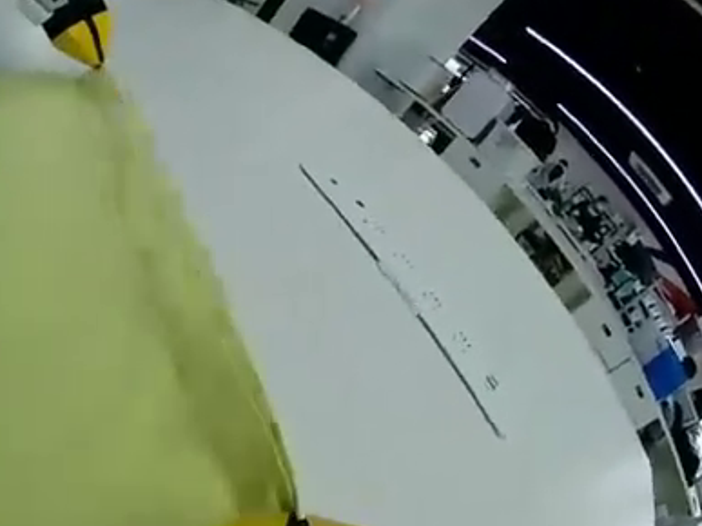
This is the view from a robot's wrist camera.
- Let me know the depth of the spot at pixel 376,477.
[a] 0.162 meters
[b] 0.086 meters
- [a] 0.162 meters
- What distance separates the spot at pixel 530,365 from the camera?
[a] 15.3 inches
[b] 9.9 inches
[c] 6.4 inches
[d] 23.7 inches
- [a] 15.3 inches
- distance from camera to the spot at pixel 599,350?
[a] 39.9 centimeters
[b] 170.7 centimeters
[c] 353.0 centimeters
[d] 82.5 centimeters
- [b] 170.7 centimeters
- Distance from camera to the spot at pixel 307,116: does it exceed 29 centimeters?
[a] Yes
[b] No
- [a] Yes
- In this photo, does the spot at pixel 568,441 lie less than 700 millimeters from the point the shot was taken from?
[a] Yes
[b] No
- [a] Yes
